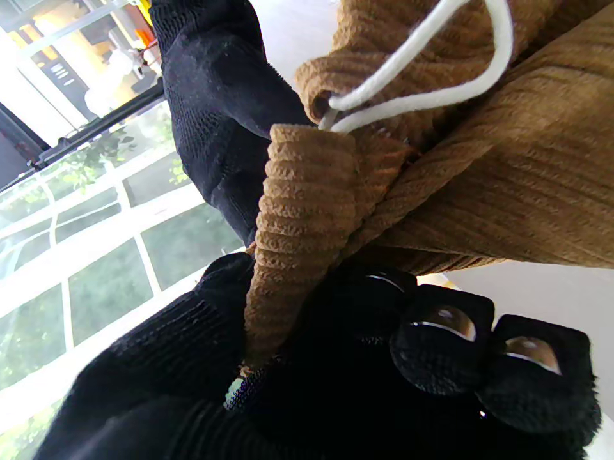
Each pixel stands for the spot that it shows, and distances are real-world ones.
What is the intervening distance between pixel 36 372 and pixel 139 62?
8.314 feet

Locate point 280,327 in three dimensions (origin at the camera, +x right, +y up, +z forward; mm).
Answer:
(-6, -23, 82)

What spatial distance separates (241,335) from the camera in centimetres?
7.9

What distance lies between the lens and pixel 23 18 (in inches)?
95.83

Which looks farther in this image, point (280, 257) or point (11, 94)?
point (11, 94)

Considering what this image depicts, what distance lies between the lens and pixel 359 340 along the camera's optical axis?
0.261 ft

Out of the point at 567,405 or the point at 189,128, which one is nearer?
the point at 567,405

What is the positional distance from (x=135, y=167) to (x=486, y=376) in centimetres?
109.5

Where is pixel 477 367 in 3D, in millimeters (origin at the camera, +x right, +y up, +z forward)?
(33, -27, 65)

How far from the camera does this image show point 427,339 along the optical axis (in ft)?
0.223

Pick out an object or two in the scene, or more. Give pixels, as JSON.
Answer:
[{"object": "white drawstring", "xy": [435, 96]}]

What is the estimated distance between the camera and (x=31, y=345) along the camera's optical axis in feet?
2.102

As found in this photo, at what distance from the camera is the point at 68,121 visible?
2.923 m

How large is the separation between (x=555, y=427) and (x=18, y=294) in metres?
0.958

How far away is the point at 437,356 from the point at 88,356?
67.7 centimetres

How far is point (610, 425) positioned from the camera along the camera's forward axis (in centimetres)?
36.2

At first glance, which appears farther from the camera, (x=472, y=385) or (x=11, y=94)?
(x=11, y=94)

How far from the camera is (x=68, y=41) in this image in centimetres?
254.0
